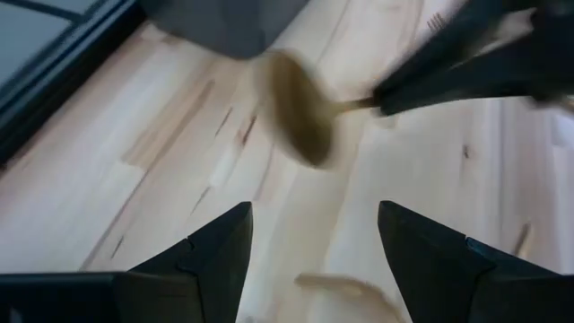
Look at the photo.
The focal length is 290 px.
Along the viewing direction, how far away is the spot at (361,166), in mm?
Roughly 197 mm from the viewpoint.
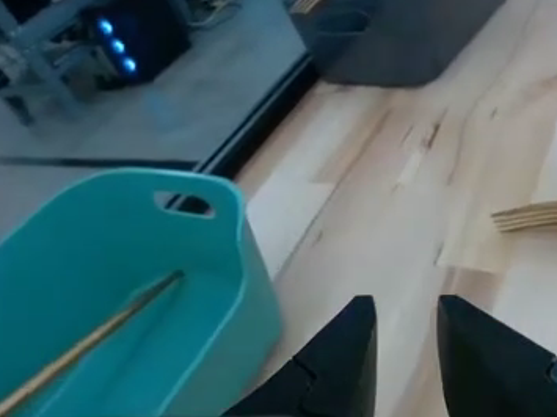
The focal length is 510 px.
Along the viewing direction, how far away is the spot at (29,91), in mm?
Roughly 3463 mm from the viewpoint.
